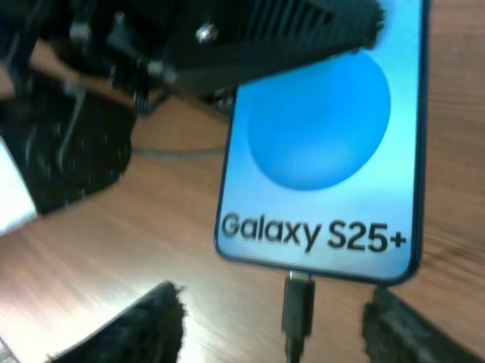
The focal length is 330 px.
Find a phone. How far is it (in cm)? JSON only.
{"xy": [320, 217], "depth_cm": 11.0}
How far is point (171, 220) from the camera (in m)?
0.489
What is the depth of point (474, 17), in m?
0.382
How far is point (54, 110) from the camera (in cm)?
17.2
